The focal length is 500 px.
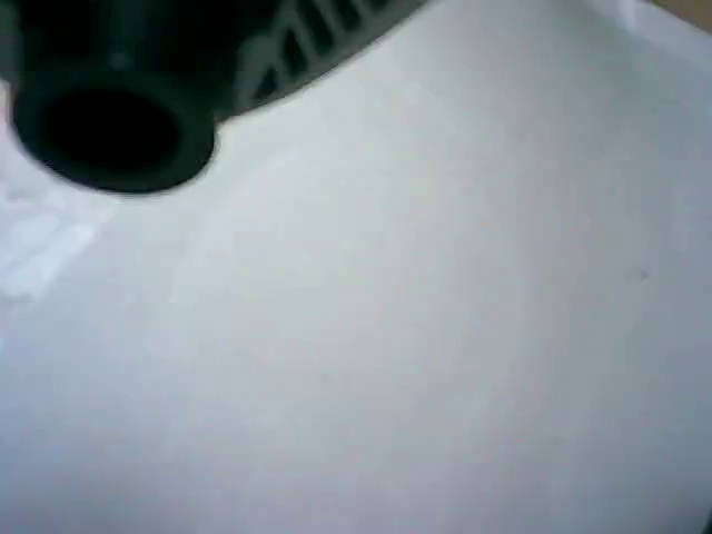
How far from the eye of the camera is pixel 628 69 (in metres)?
0.17

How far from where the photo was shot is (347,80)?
176mm

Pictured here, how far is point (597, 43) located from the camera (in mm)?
166

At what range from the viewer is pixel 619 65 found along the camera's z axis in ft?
0.56

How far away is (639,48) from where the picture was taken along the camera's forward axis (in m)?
0.17

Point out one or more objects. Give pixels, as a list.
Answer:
- sleeve (111,128)

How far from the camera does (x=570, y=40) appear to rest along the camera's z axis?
167 millimetres
